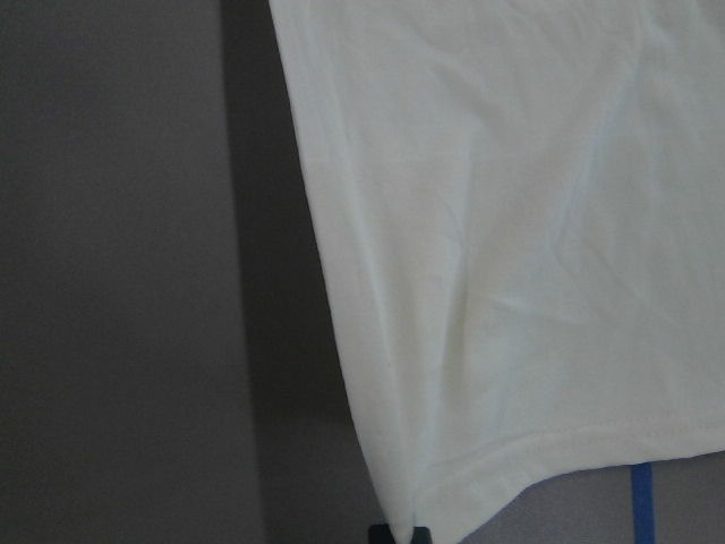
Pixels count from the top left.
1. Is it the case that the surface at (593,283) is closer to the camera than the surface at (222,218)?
No.
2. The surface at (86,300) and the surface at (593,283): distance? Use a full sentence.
The distance separating the surface at (86,300) and the surface at (593,283) is roughly 222 millimetres.
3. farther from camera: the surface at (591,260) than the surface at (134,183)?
Yes.
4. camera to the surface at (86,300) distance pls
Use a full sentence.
From the viewpoint of this photo, the surface at (86,300) is 204 millimetres away.
